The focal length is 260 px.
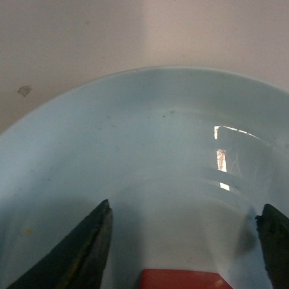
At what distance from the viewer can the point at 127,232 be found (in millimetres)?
103

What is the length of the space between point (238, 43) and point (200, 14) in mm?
24

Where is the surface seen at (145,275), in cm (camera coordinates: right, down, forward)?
(0.0, 5.1, 9.8)

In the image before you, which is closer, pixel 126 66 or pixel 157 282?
pixel 157 282

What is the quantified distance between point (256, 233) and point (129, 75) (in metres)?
0.082

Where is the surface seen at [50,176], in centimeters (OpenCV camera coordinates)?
(-3.8, 1.3, 10.6)

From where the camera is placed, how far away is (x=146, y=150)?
109mm

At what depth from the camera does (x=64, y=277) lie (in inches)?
2.47

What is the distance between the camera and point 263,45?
0.403ft

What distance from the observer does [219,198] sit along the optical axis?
0.341 ft

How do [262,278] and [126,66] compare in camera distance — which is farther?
[126,66]

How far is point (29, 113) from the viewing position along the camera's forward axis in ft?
0.312

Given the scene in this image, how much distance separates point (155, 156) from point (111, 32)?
66 millimetres

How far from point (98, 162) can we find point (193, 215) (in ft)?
0.146

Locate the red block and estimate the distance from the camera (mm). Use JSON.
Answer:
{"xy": [186, 285], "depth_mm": 93}

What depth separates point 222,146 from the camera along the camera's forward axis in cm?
10.8

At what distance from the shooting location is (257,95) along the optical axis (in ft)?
0.335
